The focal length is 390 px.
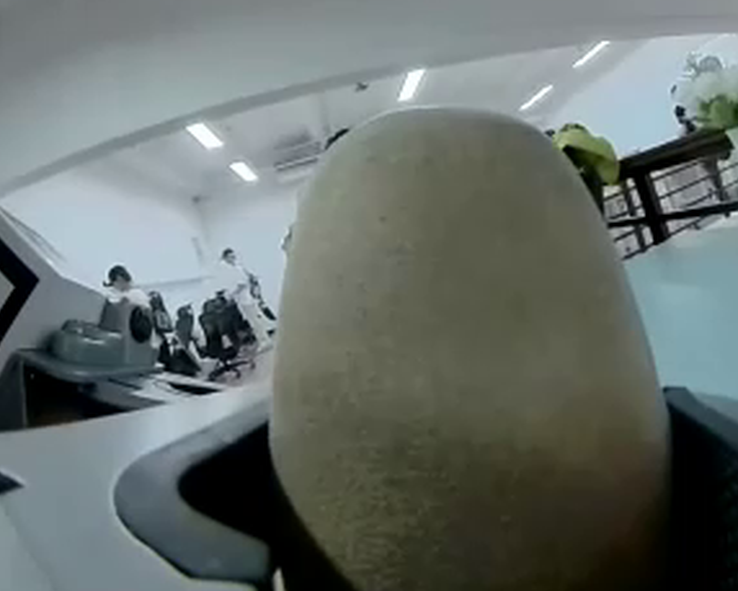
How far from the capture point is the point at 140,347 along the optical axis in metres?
0.196

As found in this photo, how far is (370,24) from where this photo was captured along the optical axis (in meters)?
2.312

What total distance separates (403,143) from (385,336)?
0.147 feet

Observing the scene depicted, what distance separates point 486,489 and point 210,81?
9.519ft

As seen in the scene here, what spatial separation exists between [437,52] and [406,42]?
9.22 inches

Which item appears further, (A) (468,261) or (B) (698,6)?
(B) (698,6)

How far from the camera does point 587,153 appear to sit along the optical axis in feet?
3.512

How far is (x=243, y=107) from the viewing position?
252.7 cm

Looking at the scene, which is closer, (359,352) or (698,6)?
(359,352)

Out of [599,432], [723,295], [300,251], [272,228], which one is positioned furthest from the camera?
[272,228]

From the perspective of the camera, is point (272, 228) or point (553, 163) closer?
point (553, 163)

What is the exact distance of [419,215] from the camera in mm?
82

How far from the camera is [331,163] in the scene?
96mm

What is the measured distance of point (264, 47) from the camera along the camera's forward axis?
2.329 metres

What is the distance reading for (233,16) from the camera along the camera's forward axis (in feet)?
7.475

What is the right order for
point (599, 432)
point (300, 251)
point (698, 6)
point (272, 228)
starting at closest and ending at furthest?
point (599, 432), point (300, 251), point (698, 6), point (272, 228)

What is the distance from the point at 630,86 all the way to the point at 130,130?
16.501ft

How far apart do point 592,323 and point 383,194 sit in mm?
54

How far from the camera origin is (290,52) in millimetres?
2343

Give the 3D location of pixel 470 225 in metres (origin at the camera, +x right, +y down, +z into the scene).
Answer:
(0.021, -0.014, 0.080)

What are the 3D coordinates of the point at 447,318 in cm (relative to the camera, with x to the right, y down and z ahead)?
(1.6, 0.5, 7.9)

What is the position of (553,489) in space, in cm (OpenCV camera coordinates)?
(3.5, 4.2, 7.4)

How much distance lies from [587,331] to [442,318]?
31mm
